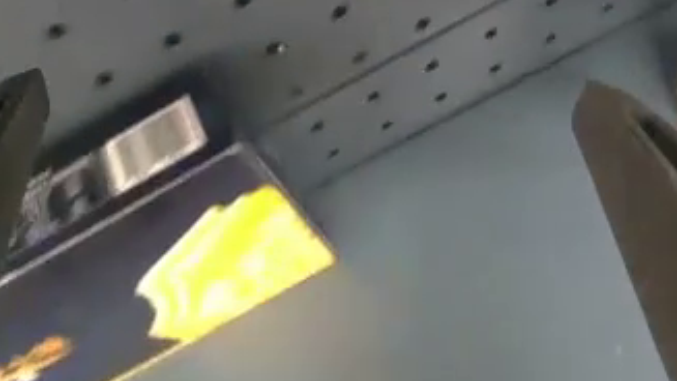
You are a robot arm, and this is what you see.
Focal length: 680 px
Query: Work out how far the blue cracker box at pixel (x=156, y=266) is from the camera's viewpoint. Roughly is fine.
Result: 22 cm.
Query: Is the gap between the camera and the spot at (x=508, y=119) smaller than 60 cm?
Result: Yes.
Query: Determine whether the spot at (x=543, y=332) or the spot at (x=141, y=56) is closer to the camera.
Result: The spot at (x=141, y=56).
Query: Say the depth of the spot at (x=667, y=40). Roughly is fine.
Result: 29 cm.
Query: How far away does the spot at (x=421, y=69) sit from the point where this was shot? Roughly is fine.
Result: 26 cm.
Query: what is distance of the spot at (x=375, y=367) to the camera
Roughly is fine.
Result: 26 cm.
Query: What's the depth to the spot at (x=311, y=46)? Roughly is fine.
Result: 23 cm.
